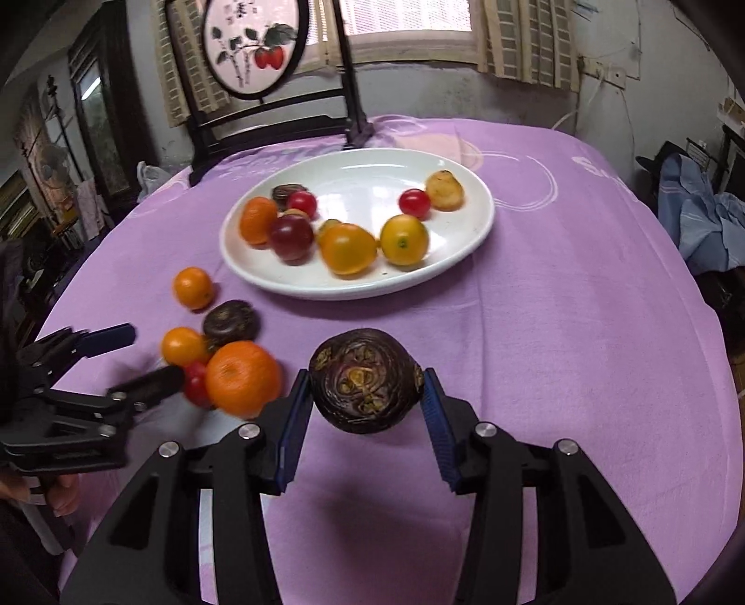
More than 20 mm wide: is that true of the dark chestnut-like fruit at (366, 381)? yes
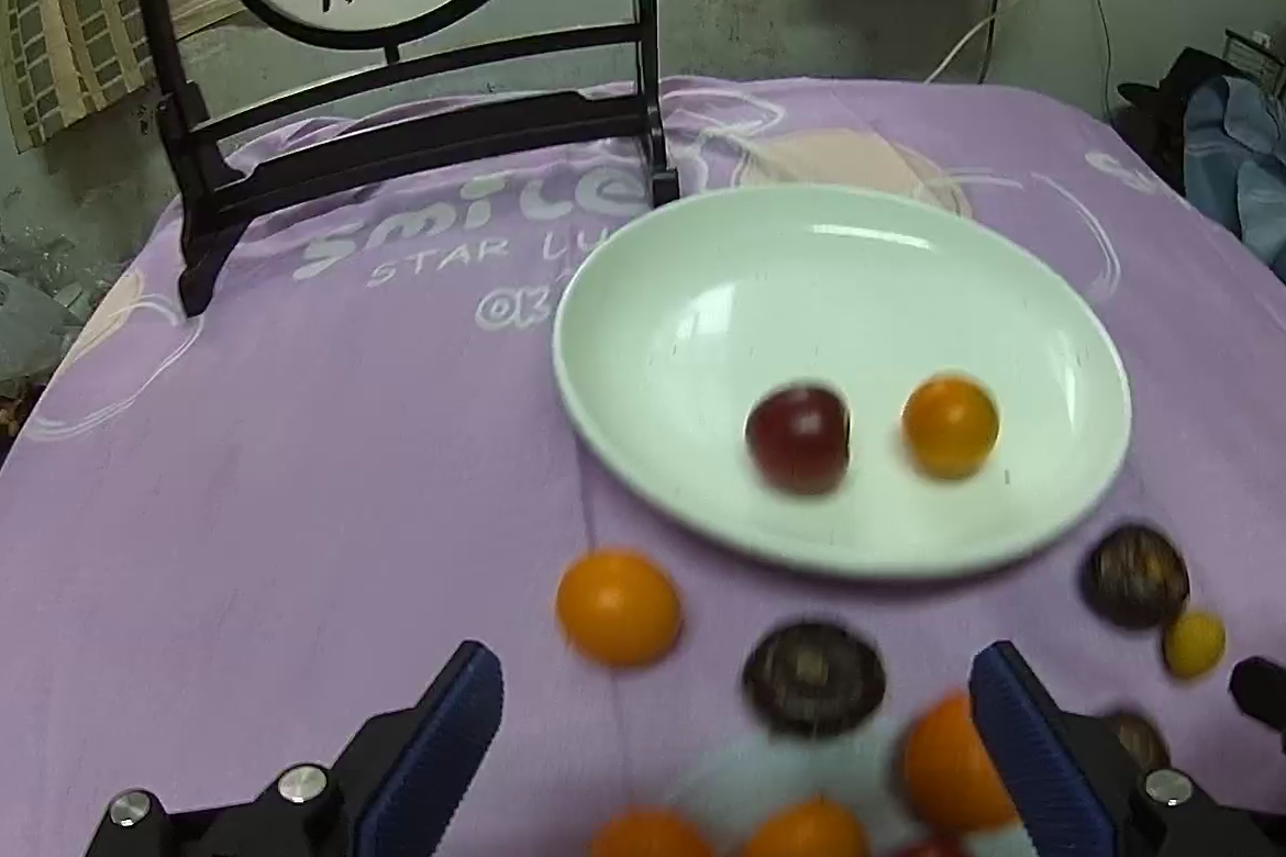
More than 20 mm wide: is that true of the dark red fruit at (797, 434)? yes
